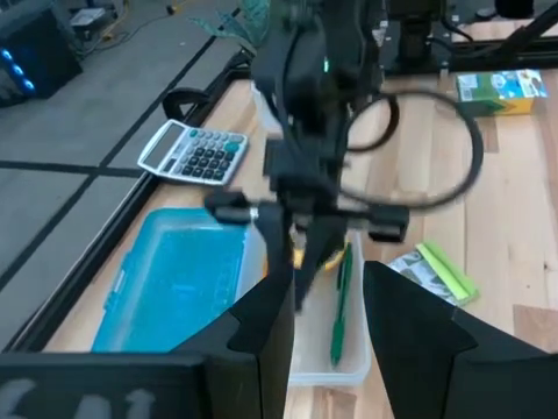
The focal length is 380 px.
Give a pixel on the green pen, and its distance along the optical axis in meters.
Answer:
[341,305], 0.384 meters

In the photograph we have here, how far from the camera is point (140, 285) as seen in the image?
0.47 metres

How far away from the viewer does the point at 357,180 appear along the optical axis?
0.52 meters

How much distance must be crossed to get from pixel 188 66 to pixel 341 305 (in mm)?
3288

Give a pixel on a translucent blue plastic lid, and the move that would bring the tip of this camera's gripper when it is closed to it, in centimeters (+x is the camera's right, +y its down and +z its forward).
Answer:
[178,285], offset (-13.6, 7.3, 35.4)

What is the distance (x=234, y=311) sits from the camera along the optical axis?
0.07 m

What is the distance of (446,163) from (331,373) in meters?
0.33

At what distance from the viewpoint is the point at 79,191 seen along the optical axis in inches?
92.37

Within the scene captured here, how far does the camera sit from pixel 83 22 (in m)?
4.28

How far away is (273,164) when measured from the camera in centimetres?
30.7

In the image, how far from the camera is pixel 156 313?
440 mm

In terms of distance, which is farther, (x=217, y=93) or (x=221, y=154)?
(x=217, y=93)

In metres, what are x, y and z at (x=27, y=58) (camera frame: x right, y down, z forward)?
(-2.154, -1.290, 3.283)

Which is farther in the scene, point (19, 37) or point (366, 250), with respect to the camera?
point (19, 37)

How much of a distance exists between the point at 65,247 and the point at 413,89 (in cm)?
196.2

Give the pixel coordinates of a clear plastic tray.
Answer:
[317, 361]

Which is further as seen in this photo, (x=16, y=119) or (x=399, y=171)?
(x=16, y=119)

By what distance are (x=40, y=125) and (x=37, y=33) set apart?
86.5cm

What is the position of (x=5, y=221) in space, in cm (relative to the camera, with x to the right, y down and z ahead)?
(-163.8, 7.3, 229.1)

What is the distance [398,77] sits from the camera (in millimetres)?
679
